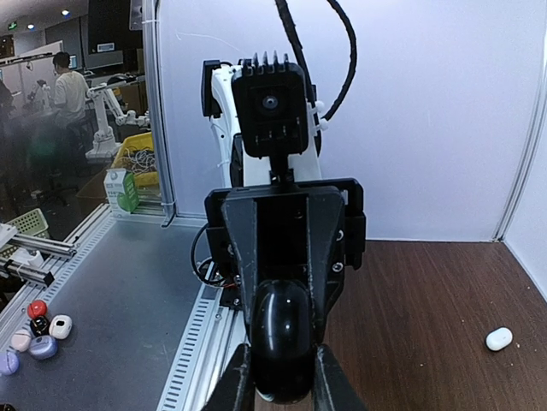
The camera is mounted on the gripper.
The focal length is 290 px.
Is the surface at 28,155 at a shallower depth than the surface at 326,26? (Y/N)
Answer: N
Give me the depth of the surface at 53,161.
Answer: 2751 mm
Along the viewing direction, how far away is the surface at 116,104?
Answer: 1079 mm
Need the closer of the surface at 225,107 and the surface at 410,27 to the camera.
Answer: the surface at 225,107
From where this photo was taken, how far away is the surface at 444,333?
Answer: 453 mm
how far is the surface at 326,26 from the surface at 410,27 in real life
Answer: 189 mm
